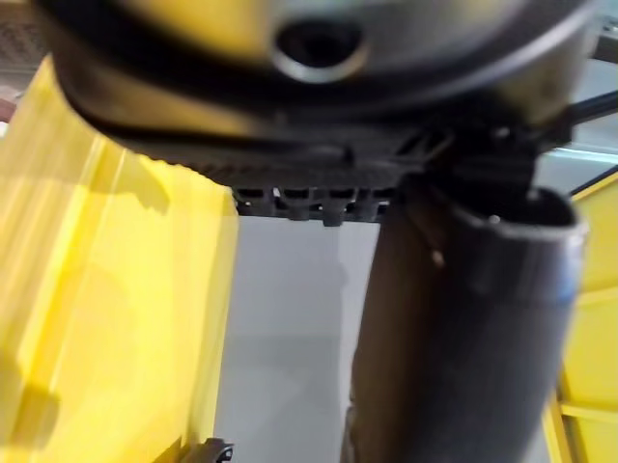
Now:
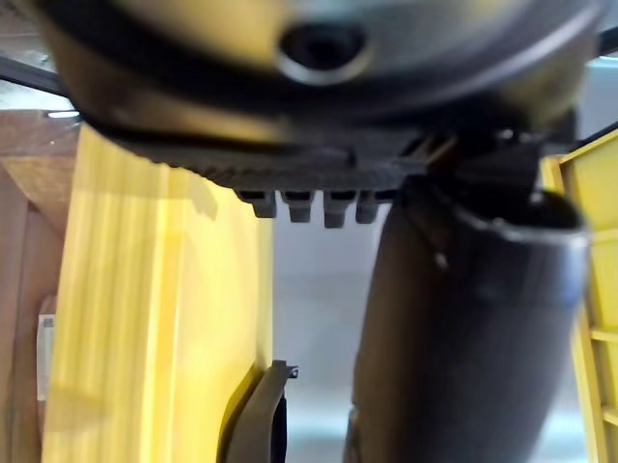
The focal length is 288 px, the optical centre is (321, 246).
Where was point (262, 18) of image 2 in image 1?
moved
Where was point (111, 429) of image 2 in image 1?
out of view
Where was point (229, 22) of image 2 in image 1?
moved
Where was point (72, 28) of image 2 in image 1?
on the gripper
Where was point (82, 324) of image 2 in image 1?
out of view
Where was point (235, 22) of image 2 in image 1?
moved
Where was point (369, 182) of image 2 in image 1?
on the gripper
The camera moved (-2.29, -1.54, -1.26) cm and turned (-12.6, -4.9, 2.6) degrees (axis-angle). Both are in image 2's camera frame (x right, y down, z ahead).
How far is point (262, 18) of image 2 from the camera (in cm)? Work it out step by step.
Same point in image 1: it moved, so can't triangulate
Estimated depth ≈ 4.1 cm
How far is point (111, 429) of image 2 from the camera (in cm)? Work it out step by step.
Same point in image 1: out of view, so can't triangulate
Estimated depth ≈ 13.7 cm
